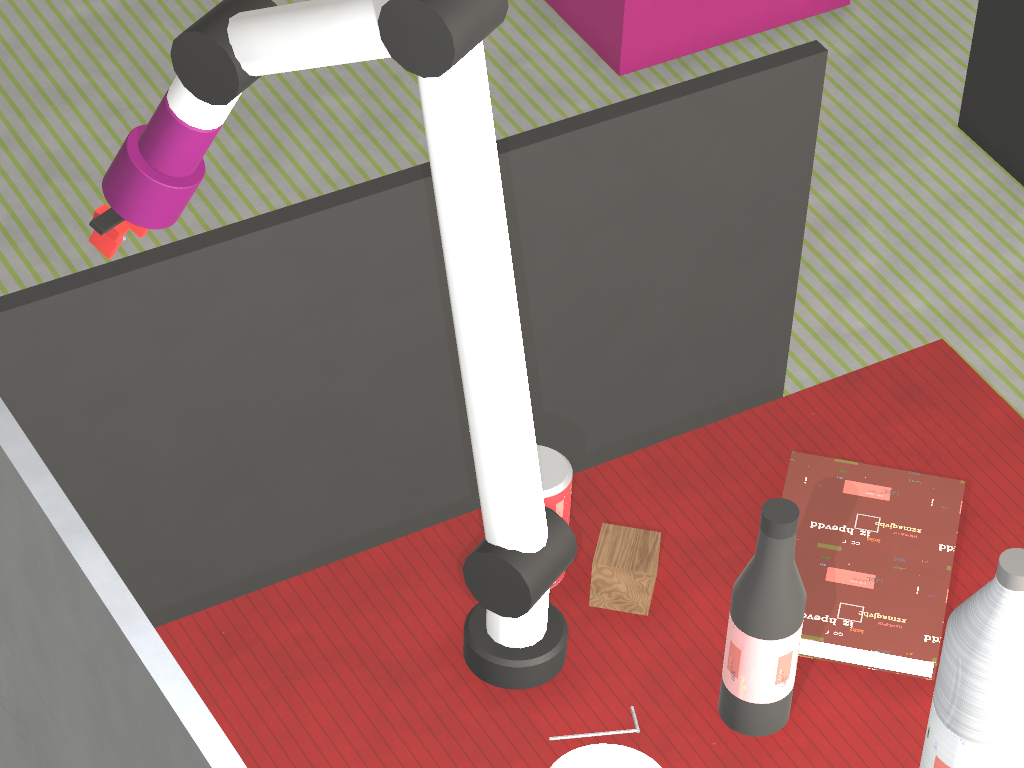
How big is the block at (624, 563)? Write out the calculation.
True size ≈ 7.2 cm
Edge pixels: (617, 610), (631, 528)
Size in the image = √((631 - 617)² + (610 - 528)²) = 83 px
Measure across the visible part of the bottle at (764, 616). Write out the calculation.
True size ≈ 5.8 cm
Edge pixels: (730, 612), (802, 621)
Size in the image = √((802 - 730)² + (621 - 612)²) = 73 px
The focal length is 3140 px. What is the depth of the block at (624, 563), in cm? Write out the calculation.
Depth = focal length · true size / size in the image = 3140 · 7.2 / 83 = 272.4 cm
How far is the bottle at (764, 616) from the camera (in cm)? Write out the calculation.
Depth = focal length · true size / size in the image = 3140 · 5.8 / 73 = 249.5 cm
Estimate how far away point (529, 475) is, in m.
2.515
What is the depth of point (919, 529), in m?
2.767
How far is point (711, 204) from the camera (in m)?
3.092
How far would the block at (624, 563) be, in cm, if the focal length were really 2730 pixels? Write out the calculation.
Depth = focal length · true size / size in the image = 2730 · 7.2 / 83 = 236.8 cm
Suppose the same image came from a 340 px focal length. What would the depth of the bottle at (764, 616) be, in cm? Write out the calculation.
Depth = focal length · true size / size in the image = 340 · 5.8 / 73 = 27.0 cm
